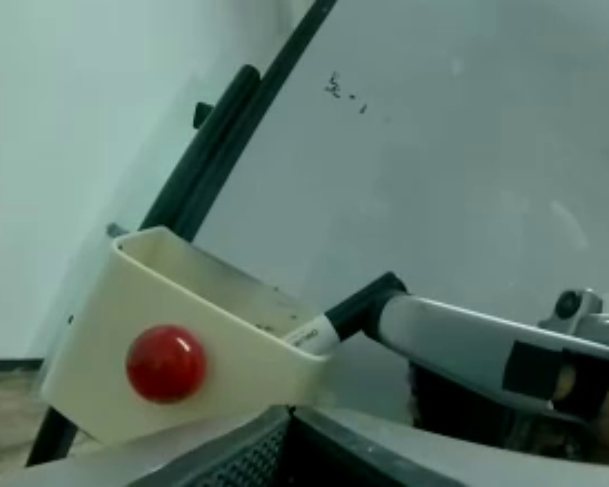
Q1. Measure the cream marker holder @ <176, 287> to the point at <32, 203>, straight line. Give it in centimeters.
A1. 173.3

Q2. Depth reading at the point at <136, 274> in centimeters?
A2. 13.7

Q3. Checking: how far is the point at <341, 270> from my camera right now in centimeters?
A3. 25.4

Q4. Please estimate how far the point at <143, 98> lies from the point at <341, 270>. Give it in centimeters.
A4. 193.5

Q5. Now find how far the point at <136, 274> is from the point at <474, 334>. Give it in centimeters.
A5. 14.5

